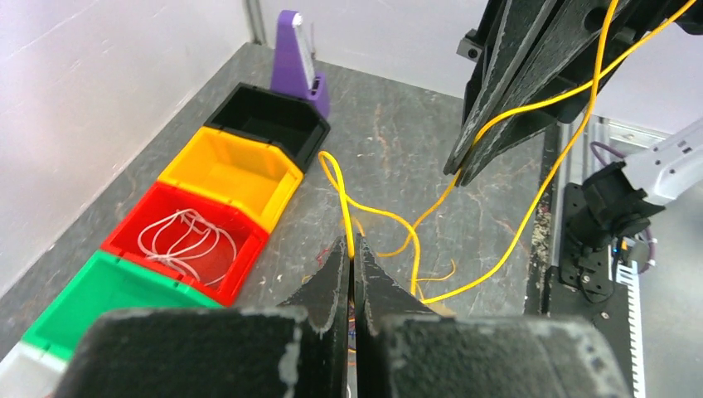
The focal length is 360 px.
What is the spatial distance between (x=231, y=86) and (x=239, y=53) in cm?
11.7

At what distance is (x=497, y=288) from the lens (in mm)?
535

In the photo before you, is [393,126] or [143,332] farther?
[393,126]

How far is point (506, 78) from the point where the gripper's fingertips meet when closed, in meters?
0.10

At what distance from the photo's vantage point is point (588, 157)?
68.4 centimetres

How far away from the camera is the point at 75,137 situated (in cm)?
53.8

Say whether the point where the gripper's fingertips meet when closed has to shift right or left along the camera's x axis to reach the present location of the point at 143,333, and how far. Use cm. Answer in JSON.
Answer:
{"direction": "left", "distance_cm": 1.7}

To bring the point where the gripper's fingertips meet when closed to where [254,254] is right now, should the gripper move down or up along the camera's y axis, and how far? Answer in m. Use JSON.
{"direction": "down", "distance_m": 0.060}

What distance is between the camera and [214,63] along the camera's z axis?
0.78 m

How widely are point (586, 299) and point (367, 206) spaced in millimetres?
358

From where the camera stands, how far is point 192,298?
44.1 cm

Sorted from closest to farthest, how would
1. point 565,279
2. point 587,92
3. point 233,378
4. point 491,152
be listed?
point 233,378 → point 491,152 → point 587,92 → point 565,279

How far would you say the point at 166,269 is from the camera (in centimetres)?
44.9

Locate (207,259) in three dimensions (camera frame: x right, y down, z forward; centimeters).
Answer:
(-22.6, 9.2, 53.9)

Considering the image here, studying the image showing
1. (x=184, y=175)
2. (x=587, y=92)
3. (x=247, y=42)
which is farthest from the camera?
(x=247, y=42)

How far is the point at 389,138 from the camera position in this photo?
27.31 inches

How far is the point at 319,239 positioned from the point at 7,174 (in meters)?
0.43

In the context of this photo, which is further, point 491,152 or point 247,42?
point 247,42

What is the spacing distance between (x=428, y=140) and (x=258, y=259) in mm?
386

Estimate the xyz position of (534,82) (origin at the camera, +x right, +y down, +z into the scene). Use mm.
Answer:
(74, -48, 147)

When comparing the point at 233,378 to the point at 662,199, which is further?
the point at 662,199

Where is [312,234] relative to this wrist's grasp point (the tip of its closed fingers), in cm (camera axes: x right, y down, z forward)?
(-6.8, 3.7, 42.5)

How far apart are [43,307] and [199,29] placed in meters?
0.55

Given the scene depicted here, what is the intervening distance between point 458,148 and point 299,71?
523 mm

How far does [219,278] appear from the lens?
52.3cm

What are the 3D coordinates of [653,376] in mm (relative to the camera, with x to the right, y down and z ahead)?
(396, 237, 472)

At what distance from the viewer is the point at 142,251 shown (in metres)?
0.51
